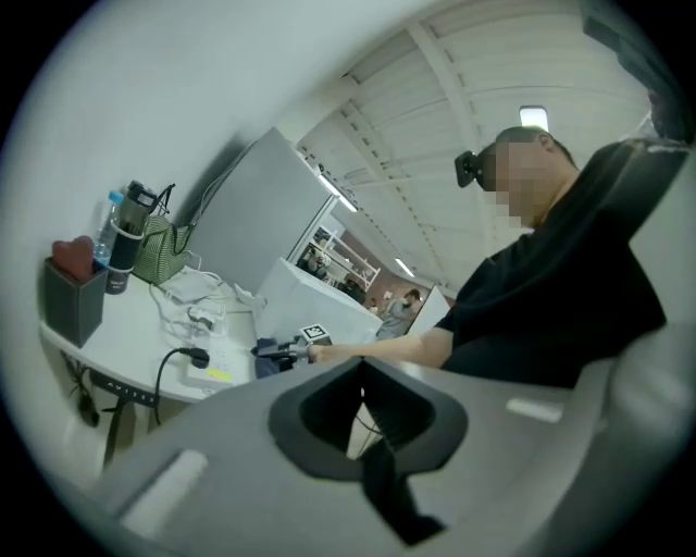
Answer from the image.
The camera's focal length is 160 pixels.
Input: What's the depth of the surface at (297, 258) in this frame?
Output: 930 mm
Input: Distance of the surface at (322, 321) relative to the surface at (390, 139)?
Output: 2336 mm
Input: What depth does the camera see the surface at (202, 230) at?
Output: 548 mm
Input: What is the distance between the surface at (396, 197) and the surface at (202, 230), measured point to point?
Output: 2772 mm
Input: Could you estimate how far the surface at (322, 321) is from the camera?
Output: 522 mm
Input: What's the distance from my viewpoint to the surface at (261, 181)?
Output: 644 mm
